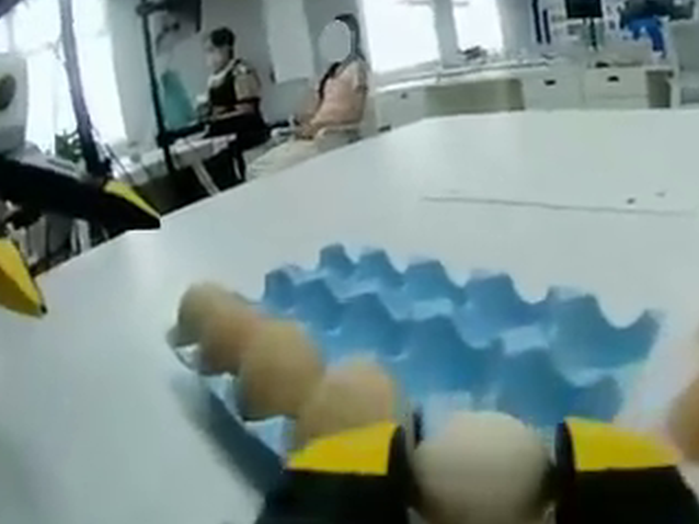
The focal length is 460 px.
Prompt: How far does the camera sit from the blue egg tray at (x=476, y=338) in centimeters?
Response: In this image, the depth of the blue egg tray at (x=476, y=338) is roughly 19 cm.

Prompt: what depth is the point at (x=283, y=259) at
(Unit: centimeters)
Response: Along the camera's viewing axis, the point at (x=283, y=259) is 42 cm out.

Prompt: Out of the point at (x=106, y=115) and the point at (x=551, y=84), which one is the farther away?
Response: Between the point at (x=551, y=84) and the point at (x=106, y=115), the one that lies farther from the camera is the point at (x=106, y=115).

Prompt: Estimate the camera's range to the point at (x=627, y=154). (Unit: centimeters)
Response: Looking through the camera, the point at (x=627, y=154) is about 48 cm away.

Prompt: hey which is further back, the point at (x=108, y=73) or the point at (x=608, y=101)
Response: In this photo, of the point at (x=108, y=73) and the point at (x=608, y=101), the more distant one is the point at (x=108, y=73).

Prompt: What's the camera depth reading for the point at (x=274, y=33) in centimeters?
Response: The scene depth at the point at (x=274, y=33) is 408 cm.

